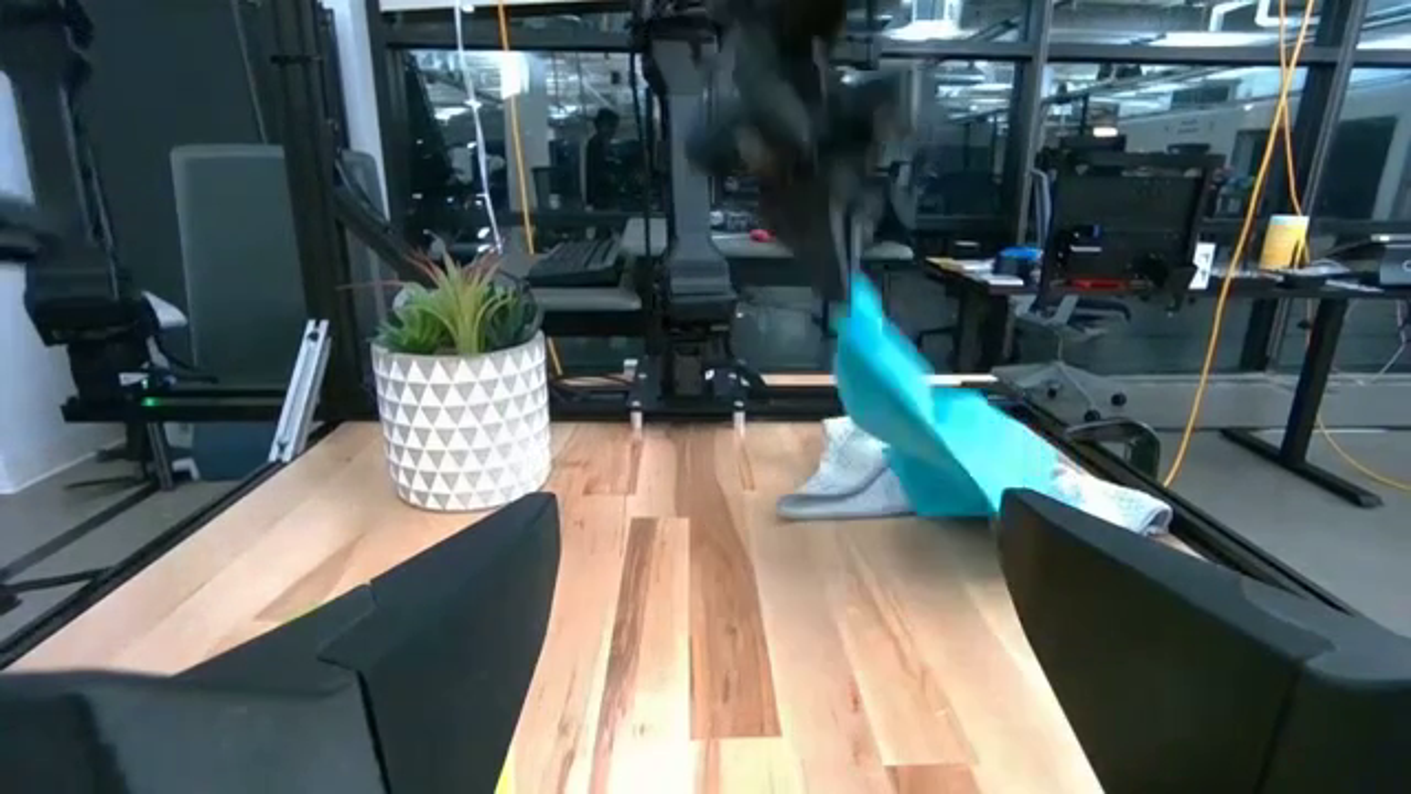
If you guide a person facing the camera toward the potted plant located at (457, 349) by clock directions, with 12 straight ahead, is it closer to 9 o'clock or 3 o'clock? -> 3 o'clock
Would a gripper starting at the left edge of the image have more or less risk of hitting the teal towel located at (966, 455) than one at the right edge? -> less
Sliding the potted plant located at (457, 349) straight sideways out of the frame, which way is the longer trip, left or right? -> right
